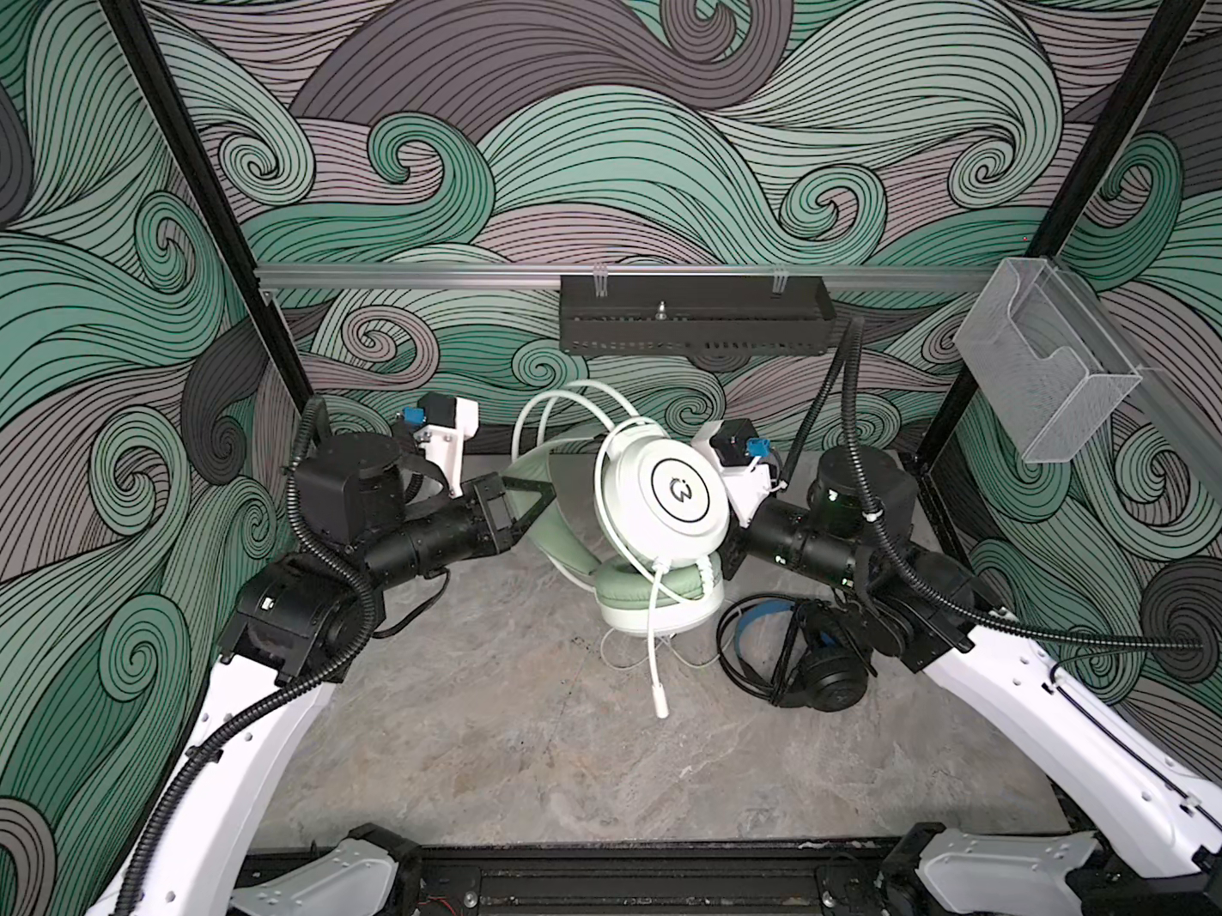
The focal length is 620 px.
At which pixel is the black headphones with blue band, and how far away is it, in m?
(811, 675), 0.867 m
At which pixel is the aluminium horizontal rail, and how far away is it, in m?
(270, 279), 0.972 m
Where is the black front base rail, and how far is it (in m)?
(789, 888), 0.767 m
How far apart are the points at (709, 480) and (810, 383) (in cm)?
79.3
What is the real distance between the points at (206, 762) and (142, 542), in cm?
52.0
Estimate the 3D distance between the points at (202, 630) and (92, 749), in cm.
21.3
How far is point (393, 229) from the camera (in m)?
0.948
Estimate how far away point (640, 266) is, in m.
0.983
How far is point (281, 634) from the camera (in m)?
0.408
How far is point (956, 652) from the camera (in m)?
0.447
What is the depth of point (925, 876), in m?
0.625
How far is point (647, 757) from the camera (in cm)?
86.5
